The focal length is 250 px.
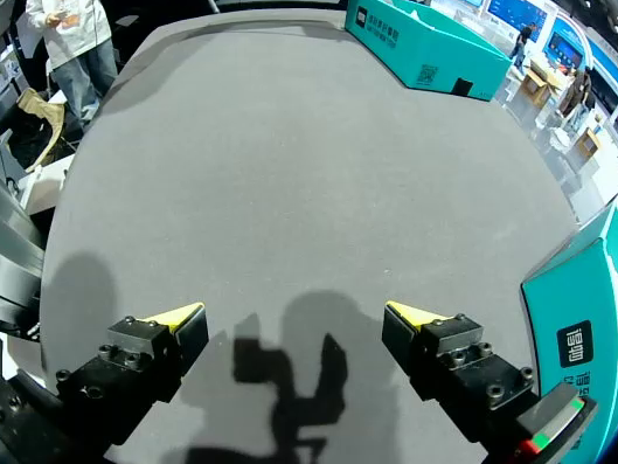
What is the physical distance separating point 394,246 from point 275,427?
206mm

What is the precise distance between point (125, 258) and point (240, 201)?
0.14m

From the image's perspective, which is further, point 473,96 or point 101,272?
point 473,96

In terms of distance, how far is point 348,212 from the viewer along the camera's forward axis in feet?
0.84

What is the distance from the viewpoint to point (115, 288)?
0.19 meters

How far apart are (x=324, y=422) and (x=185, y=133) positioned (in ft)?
1.21

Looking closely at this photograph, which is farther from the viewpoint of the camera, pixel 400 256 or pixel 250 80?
pixel 250 80

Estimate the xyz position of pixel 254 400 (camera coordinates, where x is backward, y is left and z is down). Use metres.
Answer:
(-0.169, 0.043, 0.141)

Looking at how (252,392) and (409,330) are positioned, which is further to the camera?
(252,392)

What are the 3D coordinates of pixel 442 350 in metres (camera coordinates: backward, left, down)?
(-0.068, -0.045, 0.040)

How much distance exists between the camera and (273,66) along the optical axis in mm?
386

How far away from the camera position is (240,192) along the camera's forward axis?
25.5 centimetres

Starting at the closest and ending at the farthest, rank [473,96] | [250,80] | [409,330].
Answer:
[409,330] < [250,80] < [473,96]

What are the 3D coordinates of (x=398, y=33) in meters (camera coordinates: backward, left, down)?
(-0.350, -0.187, -0.388)

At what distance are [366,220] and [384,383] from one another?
164 millimetres

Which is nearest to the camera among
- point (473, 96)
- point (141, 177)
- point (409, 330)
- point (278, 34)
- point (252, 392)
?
point (409, 330)

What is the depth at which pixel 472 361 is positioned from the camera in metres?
0.06

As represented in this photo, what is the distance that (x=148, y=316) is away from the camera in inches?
7.34

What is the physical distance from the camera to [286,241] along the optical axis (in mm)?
236

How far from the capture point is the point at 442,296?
22.4cm

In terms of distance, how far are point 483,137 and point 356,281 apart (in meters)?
0.39

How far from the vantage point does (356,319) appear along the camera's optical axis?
20.9cm

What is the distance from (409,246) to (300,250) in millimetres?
114
